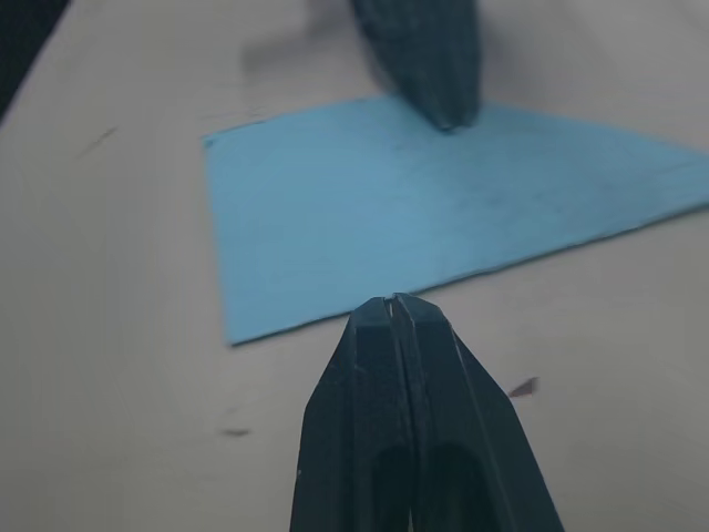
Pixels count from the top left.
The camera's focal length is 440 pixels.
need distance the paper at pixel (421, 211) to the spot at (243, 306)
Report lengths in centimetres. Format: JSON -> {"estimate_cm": 5.5}
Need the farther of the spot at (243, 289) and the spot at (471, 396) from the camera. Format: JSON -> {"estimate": "spot at (243, 289)"}
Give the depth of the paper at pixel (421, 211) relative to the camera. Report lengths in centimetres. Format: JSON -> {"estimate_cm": 12.3}
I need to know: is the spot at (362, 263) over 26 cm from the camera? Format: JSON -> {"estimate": false}
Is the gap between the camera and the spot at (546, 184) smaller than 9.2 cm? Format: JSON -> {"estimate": false}
